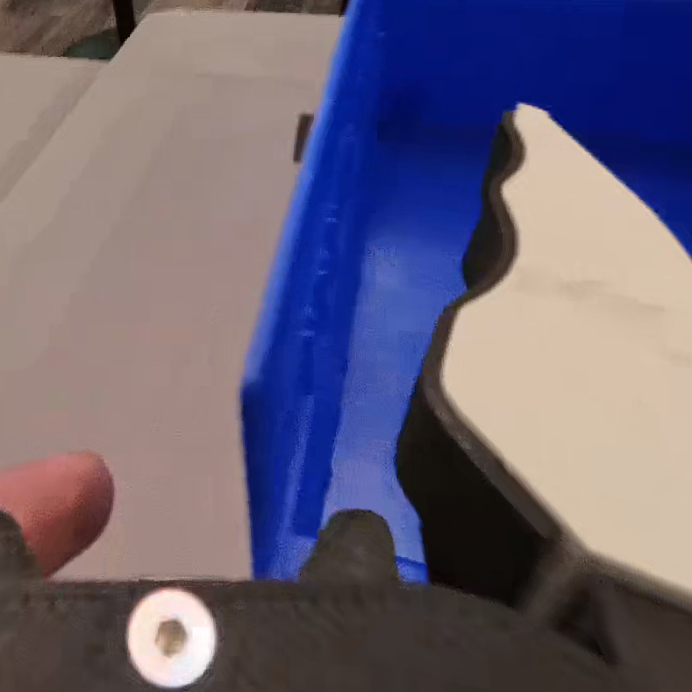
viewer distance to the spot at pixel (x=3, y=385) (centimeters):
26.7
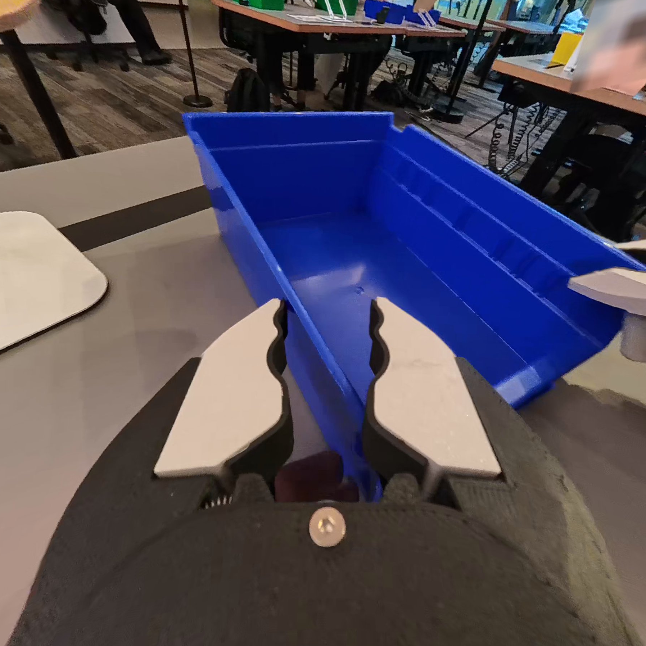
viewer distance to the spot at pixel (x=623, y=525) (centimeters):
17.4
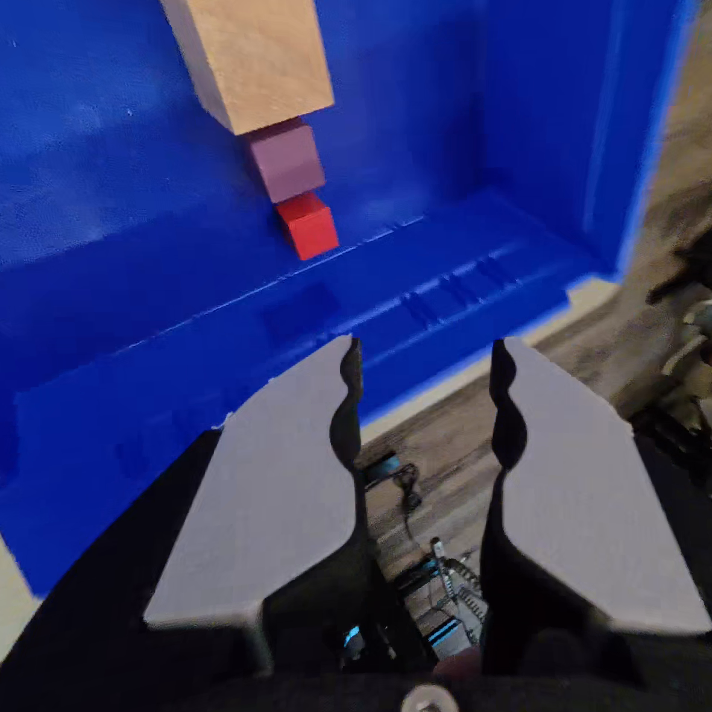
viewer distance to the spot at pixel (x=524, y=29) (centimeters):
21.2
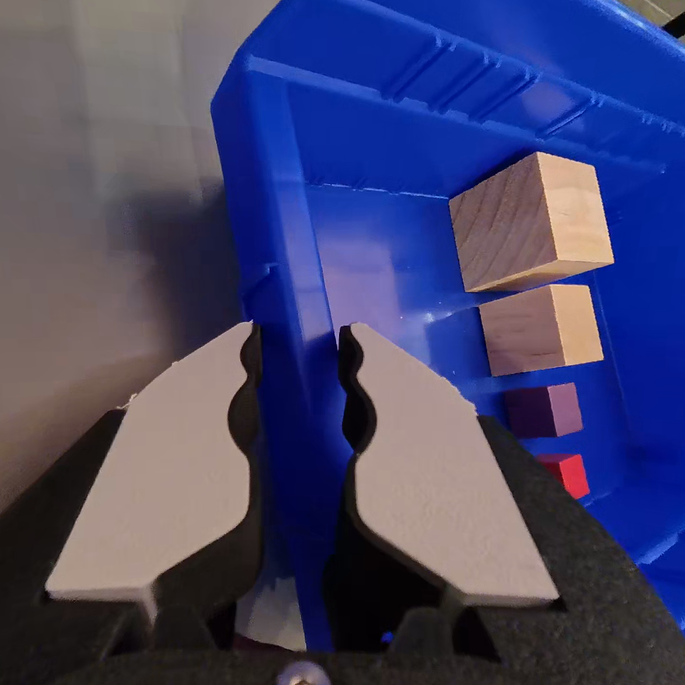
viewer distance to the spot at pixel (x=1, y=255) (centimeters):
13.4
